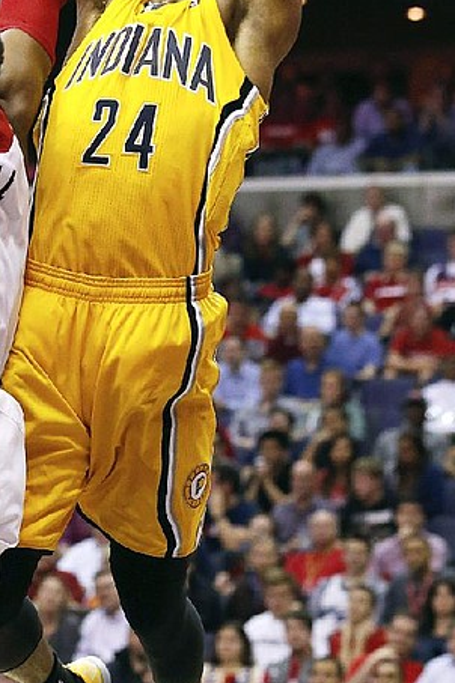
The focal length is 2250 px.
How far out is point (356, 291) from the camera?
1606 centimetres

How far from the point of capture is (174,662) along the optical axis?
20.4 feet

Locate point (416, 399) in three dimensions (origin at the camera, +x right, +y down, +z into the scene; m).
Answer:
(1.14, 0.35, 13.62)

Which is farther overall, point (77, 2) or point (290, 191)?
point (290, 191)

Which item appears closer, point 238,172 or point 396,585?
point 238,172

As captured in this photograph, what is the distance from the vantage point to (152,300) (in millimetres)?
5619

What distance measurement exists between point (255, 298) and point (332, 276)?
26.3 inches

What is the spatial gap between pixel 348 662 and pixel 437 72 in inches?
459

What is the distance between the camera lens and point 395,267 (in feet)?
52.4

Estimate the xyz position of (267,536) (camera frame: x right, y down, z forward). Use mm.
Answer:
(223, 1092, 12701)

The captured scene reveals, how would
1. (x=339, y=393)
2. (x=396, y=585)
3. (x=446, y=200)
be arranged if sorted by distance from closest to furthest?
(x=396, y=585)
(x=339, y=393)
(x=446, y=200)

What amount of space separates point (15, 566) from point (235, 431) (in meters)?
9.21

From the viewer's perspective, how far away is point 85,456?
567cm

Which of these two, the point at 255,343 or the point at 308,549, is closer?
the point at 308,549

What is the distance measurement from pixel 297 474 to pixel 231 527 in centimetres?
49

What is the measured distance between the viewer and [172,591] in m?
5.99

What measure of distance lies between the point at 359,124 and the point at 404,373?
197 inches

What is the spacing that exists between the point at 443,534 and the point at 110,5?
7404 mm

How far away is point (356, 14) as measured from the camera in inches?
897

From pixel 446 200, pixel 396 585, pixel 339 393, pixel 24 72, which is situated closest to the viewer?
pixel 24 72

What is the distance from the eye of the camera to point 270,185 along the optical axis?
18299mm

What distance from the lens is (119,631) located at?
12042mm

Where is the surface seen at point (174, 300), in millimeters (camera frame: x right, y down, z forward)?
(-134, -104, 5633)
